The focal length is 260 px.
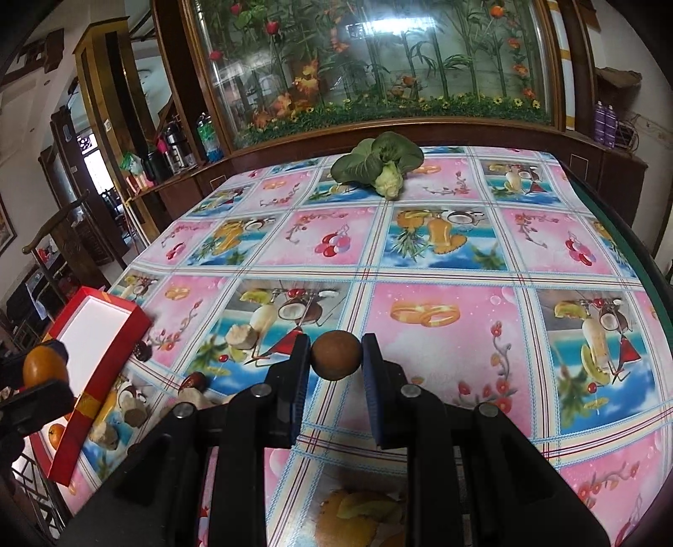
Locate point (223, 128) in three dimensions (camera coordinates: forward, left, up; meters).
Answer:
(1.206, 0.628, 0.852)

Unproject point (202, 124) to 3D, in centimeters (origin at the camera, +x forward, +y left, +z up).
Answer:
(114.2, 74.1, 86.6)

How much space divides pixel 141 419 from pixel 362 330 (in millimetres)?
207

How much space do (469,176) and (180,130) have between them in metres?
1.887

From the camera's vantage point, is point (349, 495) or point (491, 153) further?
point (491, 153)

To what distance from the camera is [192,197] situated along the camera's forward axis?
4.510ft

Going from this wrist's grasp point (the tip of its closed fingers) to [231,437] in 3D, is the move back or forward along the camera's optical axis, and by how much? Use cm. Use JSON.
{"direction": "back", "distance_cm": 7.6}

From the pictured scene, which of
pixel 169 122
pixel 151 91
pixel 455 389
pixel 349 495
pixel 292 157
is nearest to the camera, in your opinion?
pixel 349 495

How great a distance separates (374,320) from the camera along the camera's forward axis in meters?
0.194

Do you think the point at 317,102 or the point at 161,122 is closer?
the point at 317,102

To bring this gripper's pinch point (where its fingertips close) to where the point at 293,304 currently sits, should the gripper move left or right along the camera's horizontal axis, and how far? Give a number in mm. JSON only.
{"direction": "left", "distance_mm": 37}

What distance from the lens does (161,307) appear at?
0.897 ft

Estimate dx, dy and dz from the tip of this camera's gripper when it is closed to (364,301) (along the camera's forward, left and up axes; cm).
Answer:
(8.2, -2.4, 1.6)

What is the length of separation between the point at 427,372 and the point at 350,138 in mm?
1163

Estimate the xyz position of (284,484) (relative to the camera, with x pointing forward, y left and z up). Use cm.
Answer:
(11.3, 2.9, -12.0)

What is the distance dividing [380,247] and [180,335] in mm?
227

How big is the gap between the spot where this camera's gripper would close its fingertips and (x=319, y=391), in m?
0.050

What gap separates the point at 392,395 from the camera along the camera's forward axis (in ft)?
0.247

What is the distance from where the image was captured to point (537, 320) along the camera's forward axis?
15.2cm

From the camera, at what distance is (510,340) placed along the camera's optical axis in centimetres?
14.9

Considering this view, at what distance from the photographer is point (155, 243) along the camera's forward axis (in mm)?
419

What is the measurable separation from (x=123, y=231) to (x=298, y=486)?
418.0cm

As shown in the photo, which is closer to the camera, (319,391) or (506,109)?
(319,391)

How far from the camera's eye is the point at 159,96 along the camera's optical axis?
2966 millimetres

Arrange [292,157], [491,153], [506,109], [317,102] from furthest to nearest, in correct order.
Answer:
1. [292,157]
2. [317,102]
3. [506,109]
4. [491,153]

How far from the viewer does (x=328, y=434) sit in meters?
0.135

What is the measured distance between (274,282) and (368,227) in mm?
124
